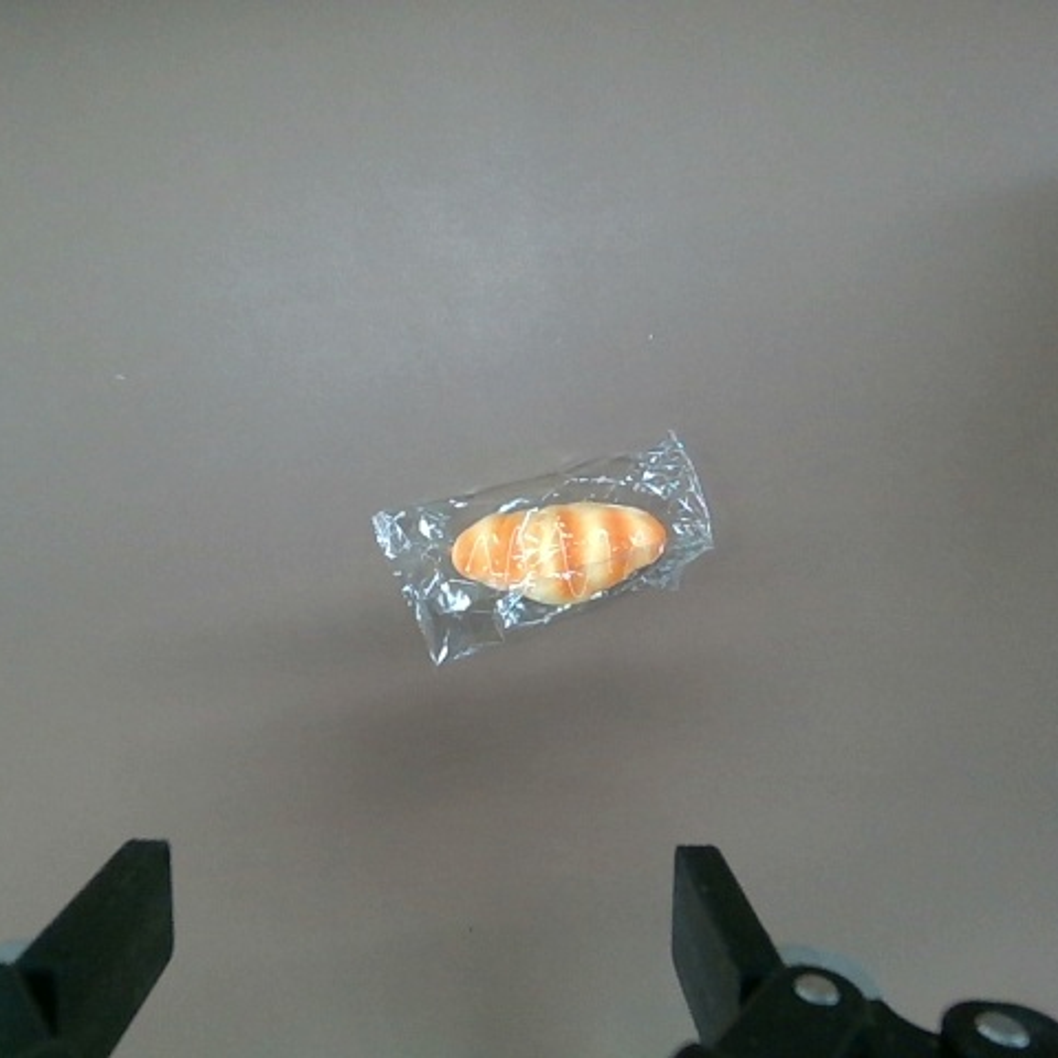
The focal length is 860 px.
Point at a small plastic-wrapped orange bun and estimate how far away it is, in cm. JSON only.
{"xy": [565, 552], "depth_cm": 51.5}
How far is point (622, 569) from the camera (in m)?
0.522
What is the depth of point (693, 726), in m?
0.564
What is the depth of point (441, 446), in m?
0.540
